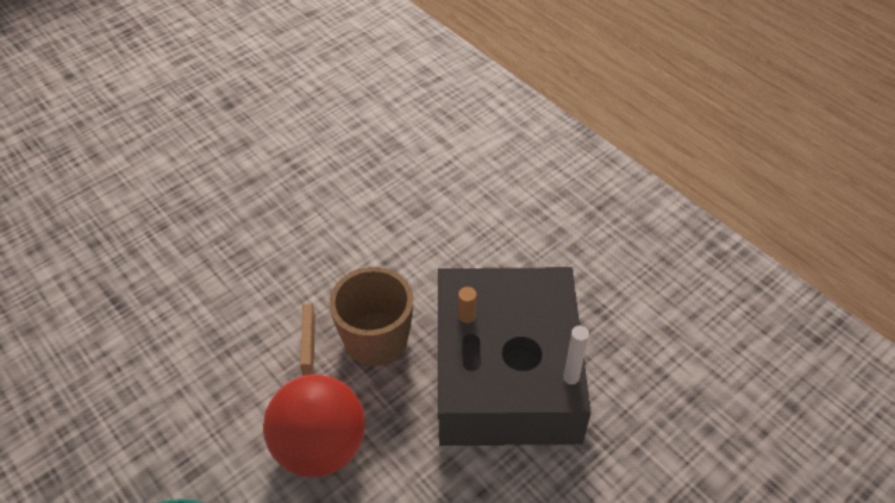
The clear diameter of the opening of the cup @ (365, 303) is 5.2 centimetres.
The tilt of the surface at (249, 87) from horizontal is 0 degrees.
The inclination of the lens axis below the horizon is 51 degrees.
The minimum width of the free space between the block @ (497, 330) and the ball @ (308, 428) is 4.9 centimetres.
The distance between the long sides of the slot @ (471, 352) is 1.2 centimetres.
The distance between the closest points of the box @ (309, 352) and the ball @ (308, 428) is 2.6 centimetres.
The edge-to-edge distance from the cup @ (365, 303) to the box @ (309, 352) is 2.0 centimetres.
